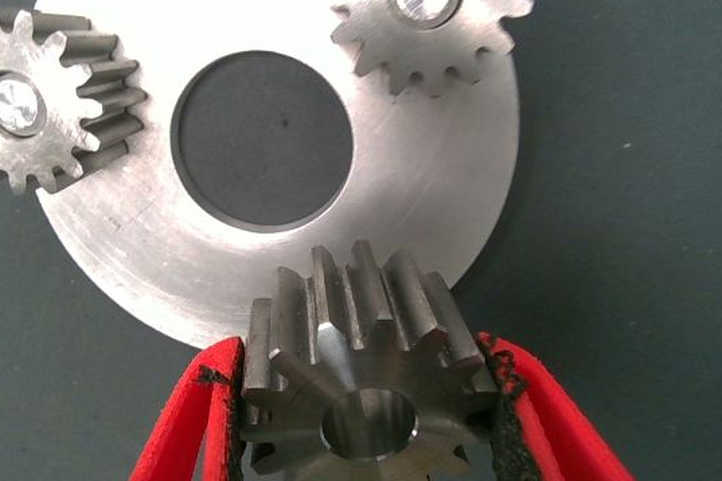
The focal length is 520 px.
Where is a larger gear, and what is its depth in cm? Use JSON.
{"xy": [369, 383], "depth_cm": 8.0}
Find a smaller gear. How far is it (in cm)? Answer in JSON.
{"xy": [34, 92], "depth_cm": 11.9}
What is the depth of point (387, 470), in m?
0.087
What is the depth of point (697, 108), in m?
0.142
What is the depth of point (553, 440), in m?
0.073
